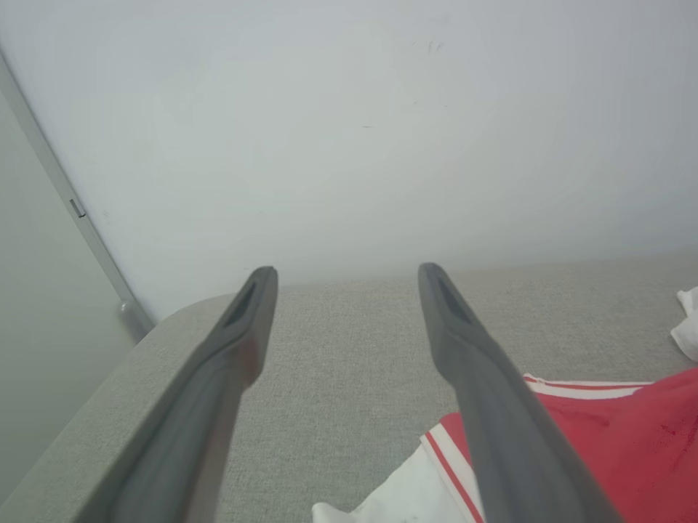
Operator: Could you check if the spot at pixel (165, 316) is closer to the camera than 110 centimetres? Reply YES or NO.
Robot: YES
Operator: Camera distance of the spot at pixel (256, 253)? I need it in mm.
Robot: It's roughly 664 millimetres from the lens.
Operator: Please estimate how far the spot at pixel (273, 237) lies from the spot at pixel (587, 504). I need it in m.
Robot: roughly 0.623 metres
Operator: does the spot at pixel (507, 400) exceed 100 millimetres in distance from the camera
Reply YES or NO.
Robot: NO
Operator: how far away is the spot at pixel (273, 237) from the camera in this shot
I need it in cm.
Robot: Close to 64.2 centimetres.
